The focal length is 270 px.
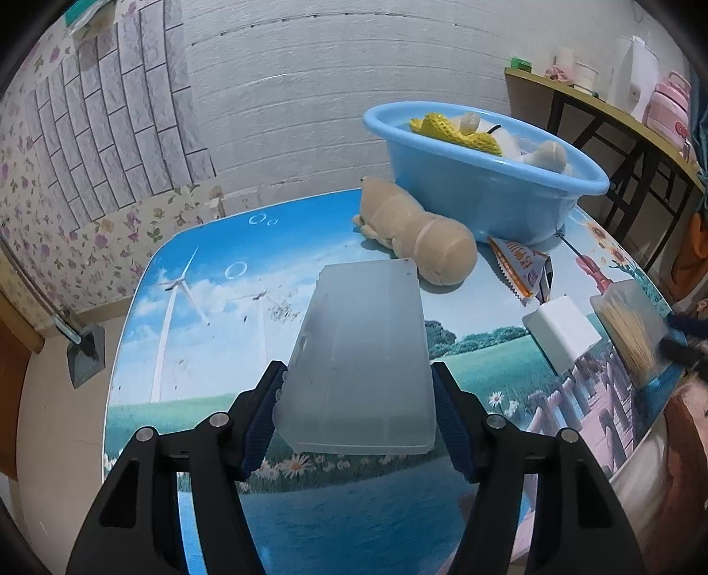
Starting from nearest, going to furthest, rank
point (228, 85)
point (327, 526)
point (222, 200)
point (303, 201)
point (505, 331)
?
point (327, 526), point (505, 331), point (303, 201), point (228, 85), point (222, 200)

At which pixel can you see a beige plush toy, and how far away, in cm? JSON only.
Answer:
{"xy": [416, 234], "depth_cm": 17.5}

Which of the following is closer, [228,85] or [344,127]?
[228,85]

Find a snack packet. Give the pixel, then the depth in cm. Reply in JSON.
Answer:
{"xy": [520, 265], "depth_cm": 17.5}

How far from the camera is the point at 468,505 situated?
0.315 ft

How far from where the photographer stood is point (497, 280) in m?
0.195

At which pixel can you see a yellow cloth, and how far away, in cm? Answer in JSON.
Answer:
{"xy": [455, 131], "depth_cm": 14.0}

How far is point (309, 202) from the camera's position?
0.285m

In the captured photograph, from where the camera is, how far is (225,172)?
63.4 cm

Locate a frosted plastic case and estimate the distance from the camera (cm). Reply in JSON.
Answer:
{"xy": [361, 358], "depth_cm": 10.7}

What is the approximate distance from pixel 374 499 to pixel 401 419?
5.8 cm

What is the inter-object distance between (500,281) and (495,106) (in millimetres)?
791

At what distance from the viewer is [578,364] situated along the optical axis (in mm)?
139

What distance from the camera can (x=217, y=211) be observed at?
67.7 centimetres

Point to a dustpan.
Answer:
(84,349)

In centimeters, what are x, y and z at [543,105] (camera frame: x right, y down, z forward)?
(66.3, -67.0, 60.0)

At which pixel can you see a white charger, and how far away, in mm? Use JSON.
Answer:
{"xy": [559, 333], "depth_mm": 133}

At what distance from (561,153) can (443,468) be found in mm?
195

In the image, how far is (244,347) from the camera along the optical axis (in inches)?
6.56

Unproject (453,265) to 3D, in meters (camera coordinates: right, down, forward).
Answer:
(0.062, -0.019, 0.162)

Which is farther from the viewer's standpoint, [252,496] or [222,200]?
[222,200]

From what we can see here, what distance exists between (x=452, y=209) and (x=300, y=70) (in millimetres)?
591

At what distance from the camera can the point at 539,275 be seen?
0.167 m
